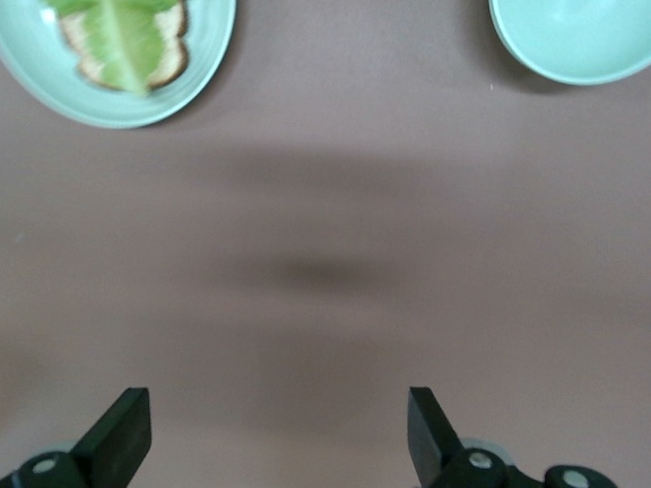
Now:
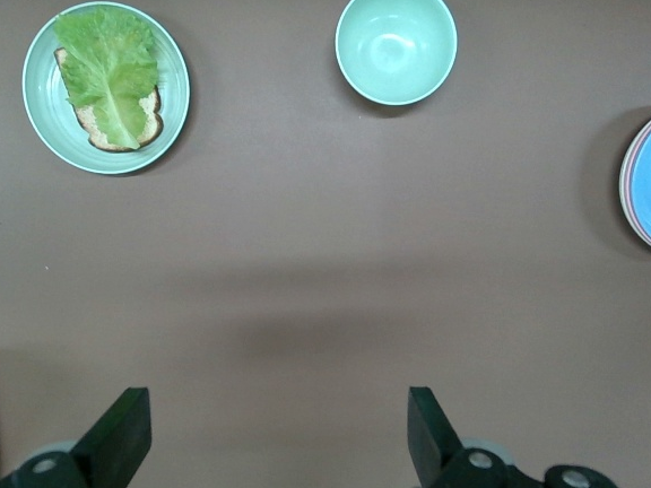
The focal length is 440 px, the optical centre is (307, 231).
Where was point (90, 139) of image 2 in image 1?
[81, 67]
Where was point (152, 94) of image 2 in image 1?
[175, 7]
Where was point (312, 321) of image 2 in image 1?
[364, 358]
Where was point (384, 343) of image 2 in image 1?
[455, 399]
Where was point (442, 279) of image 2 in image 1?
[554, 333]
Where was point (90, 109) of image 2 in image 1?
[81, 19]
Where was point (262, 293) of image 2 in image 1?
[304, 313]
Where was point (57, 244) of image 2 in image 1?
[33, 209]
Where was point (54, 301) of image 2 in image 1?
[29, 280]
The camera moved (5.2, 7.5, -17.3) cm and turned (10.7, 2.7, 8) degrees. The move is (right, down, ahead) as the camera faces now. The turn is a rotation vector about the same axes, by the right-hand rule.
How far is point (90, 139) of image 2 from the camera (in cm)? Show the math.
In image 1: (81, 67)
Lens distortion: small
With the camera's turn undone = (81, 67) rotated by (-10.7, -2.7, -8) degrees = (50, 185)
Parallax in y = 185 - 139 = 46 px
Pixels from centre = 185 - 231 = -46 px
Depth = (focal length * move down - pixels from centre * move ahead) / parallax = (440 * 7.5 - (-46) * (-17.3)) / 46 = (3300 - 795.8) / 46 = 2504.2 / 46 = 54.4 cm
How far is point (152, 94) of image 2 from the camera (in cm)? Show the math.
In image 1: (175, 7)
Lens distortion: small
With the camera's turn undone = (175, 7) rotated by (-10.7, -2.7, -8) degrees = (139, 120)
Parallax in y = 120 - 94 = 26 px
Pixels from centre = 120 - 231 = -111 px
Depth = (focal length * move down - pixels from centre * move ahead) / parallax = (440 * 7.5 - (-111) * (-17.3)) / 26 = (3300 - 1920.3) / 26 = 1379.7 / 26 = 53.1 cm
